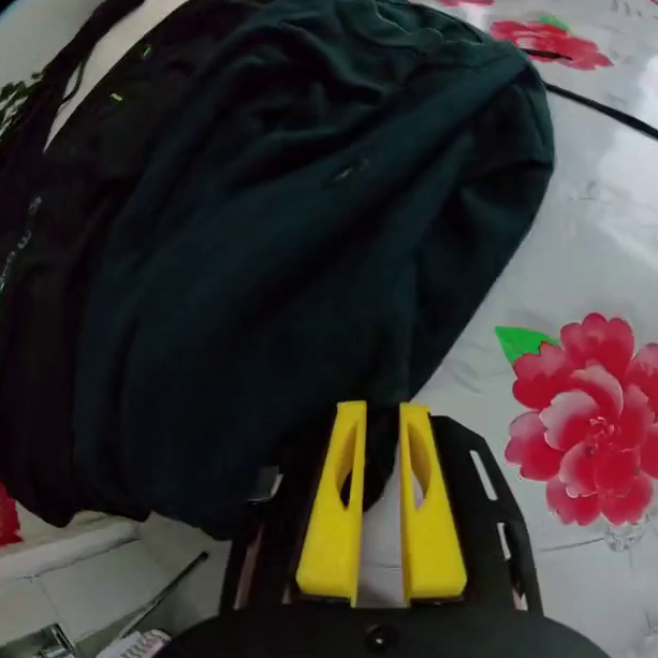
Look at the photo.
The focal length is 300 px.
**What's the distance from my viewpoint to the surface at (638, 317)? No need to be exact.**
13 centimetres

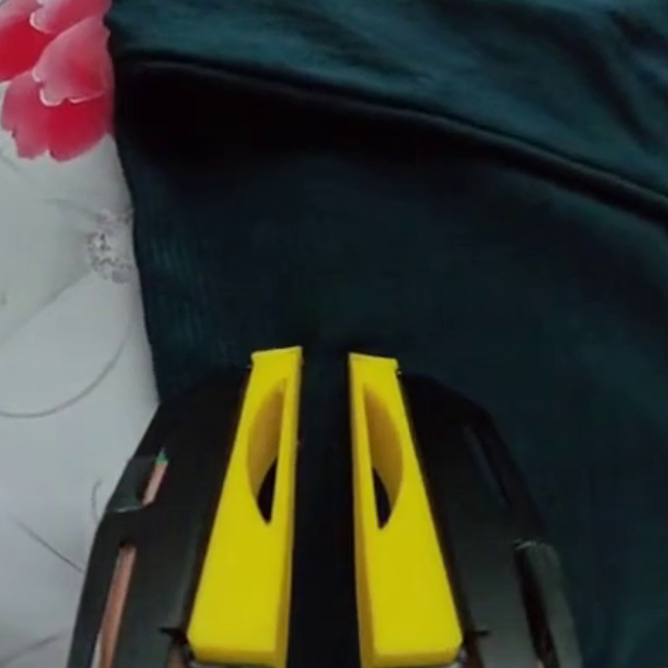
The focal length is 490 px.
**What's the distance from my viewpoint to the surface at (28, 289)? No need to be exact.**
19 centimetres

